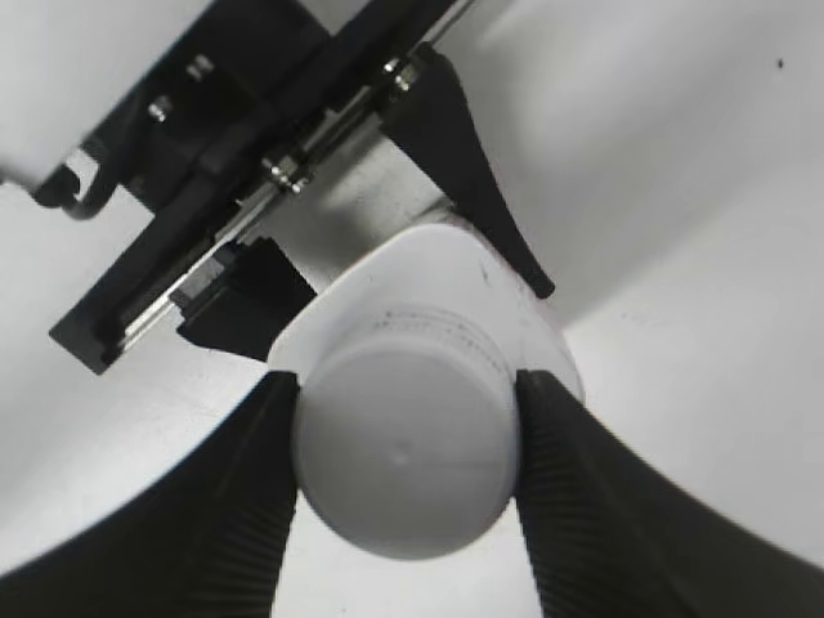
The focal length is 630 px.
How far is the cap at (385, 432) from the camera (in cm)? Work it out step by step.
Real size ≈ 3.4 cm
Edge pixels: (294, 432), (518, 432)
Size in the image = 518 - 294 = 224 px
Distance = focal length × real size / size in the image = 630 × 3.4 / 224 = 9.6 cm
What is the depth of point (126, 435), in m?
0.255
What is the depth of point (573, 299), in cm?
21.7
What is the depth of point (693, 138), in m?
0.202
